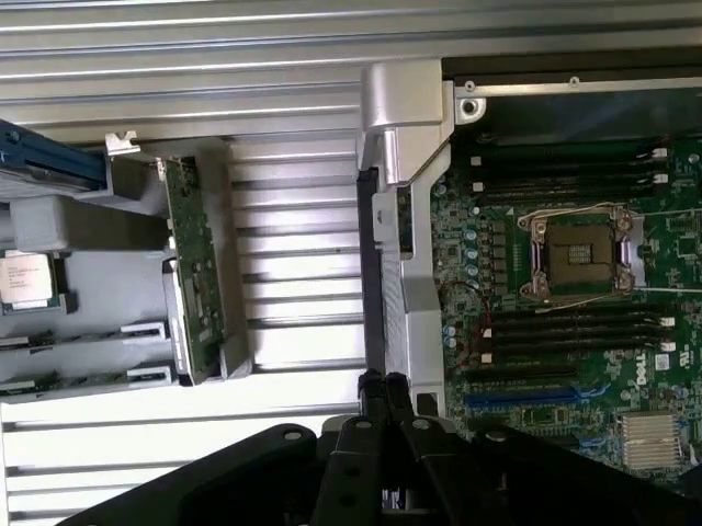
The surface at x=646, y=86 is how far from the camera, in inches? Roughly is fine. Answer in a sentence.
The surface at x=646, y=86 lies at roughly 8 in from the camera.
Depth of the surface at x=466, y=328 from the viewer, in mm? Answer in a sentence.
The surface at x=466, y=328 has a depth from the camera of 356 mm.
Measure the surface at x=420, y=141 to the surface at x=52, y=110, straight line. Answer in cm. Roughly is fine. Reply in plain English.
Straight-line distance, the surface at x=420, y=141 to the surface at x=52, y=110: 34 cm.
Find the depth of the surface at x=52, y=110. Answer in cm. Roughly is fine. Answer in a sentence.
The depth of the surface at x=52, y=110 is 37 cm.
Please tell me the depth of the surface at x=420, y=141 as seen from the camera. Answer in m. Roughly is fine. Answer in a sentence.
Relative to the camera, the surface at x=420, y=141 sits at a depth of 0.21 m.
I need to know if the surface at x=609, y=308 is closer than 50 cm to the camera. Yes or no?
yes
